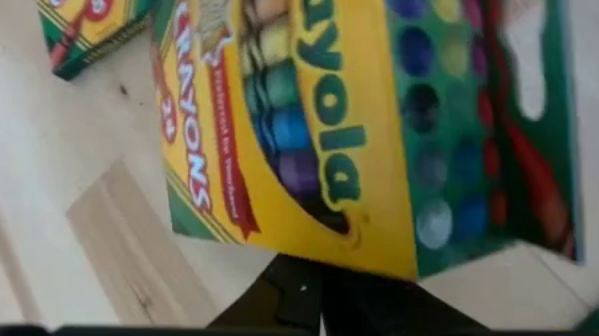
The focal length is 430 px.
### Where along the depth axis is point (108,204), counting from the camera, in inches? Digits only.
7.4

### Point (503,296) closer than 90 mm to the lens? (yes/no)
No.

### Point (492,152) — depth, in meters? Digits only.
0.081

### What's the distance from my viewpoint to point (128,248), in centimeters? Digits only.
18.0

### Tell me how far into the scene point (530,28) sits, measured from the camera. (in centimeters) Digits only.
14.4

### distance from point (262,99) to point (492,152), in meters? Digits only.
0.044

